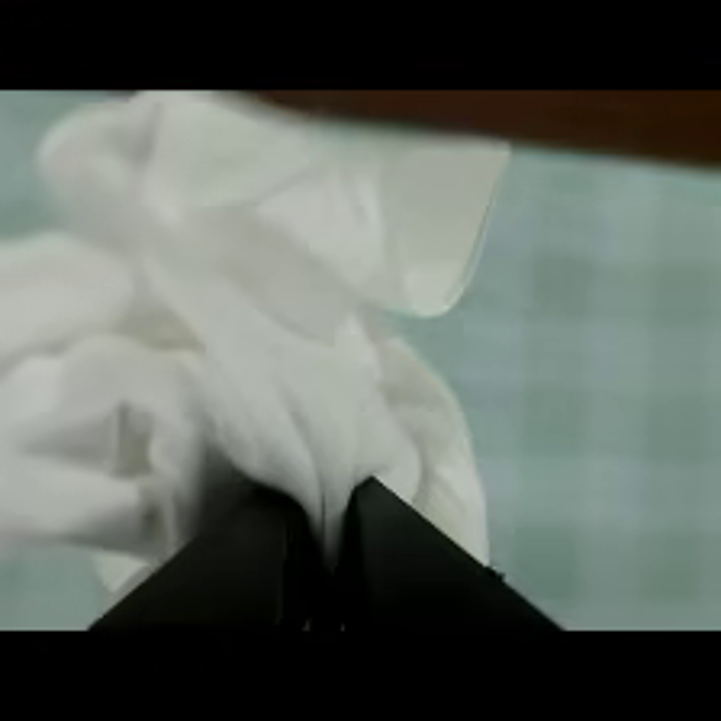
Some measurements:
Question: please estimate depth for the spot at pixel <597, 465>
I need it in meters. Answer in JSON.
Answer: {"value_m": 0.455}

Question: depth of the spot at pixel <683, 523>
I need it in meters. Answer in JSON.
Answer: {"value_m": 0.460}

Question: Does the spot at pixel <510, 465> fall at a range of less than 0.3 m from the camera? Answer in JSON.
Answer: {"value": false}

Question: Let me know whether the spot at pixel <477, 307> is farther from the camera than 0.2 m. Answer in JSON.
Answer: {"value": true}

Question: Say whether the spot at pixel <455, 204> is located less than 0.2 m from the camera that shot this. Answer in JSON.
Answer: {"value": false}

